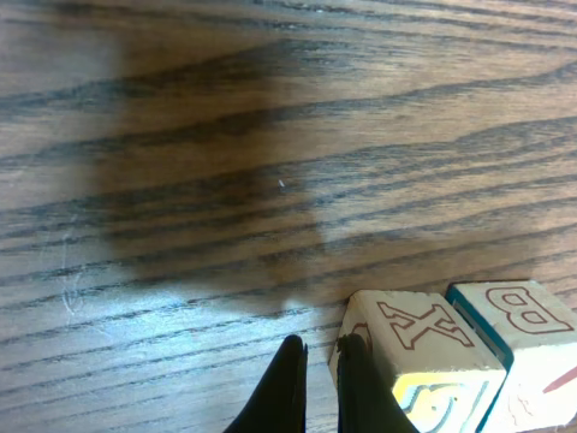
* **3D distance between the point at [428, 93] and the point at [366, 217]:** 3.2 cm
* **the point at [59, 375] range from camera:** 10.1 cm
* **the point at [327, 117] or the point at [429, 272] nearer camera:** The point at [327, 117]
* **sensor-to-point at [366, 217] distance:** 9.7 cm
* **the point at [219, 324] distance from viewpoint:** 10.3 cm
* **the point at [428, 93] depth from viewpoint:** 8.6 cm
